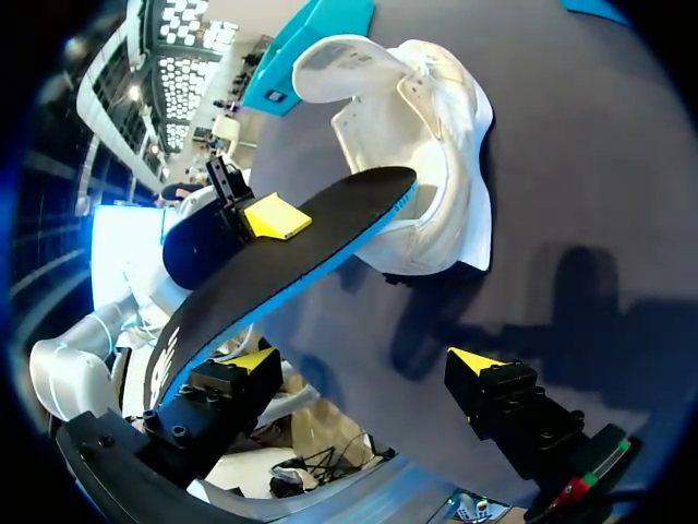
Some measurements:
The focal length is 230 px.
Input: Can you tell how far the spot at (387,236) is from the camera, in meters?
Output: roughly 0.125 meters
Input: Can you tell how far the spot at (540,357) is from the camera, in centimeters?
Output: roughly 14.1 centimeters
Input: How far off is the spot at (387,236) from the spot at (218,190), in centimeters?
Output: roughly 14.9 centimeters
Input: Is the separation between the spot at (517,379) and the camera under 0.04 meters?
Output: nope
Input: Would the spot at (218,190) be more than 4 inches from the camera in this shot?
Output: yep
